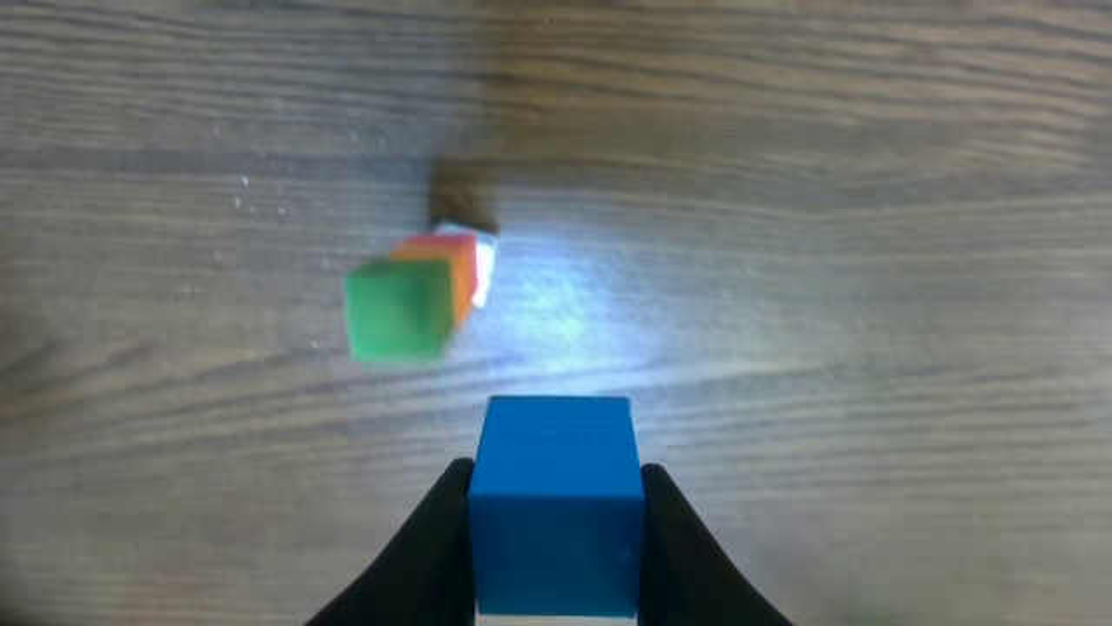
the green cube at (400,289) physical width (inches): 1.2
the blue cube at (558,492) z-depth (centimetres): 8.1
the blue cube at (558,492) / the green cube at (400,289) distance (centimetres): 10.1
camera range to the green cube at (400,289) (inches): 6.5
